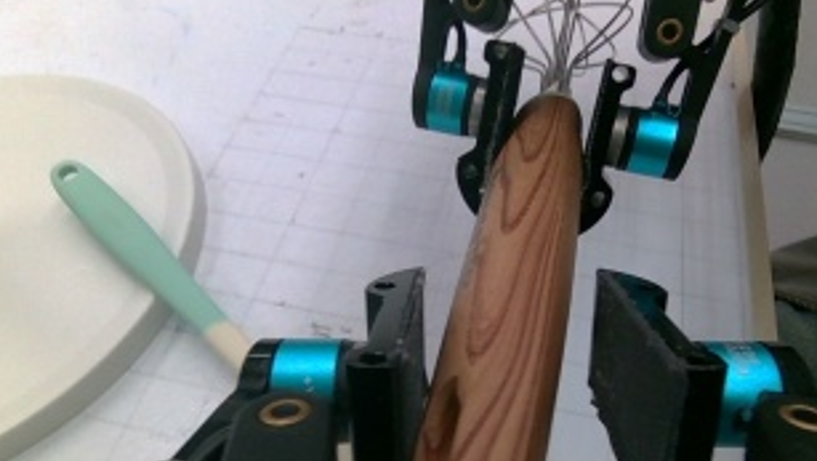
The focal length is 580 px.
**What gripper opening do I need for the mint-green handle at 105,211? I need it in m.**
0.017 meters

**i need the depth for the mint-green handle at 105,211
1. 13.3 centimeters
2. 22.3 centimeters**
2

